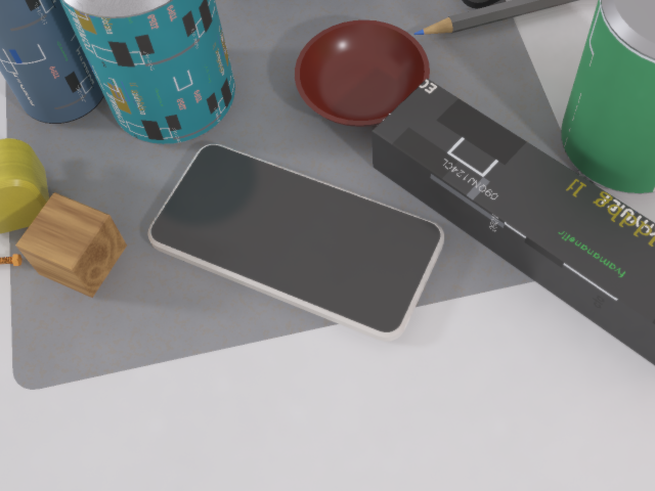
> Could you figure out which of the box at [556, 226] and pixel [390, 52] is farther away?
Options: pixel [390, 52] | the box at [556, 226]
pixel [390, 52]
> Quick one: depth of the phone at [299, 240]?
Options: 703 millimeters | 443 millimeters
443 millimeters
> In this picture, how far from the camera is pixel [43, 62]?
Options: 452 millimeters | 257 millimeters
452 millimeters
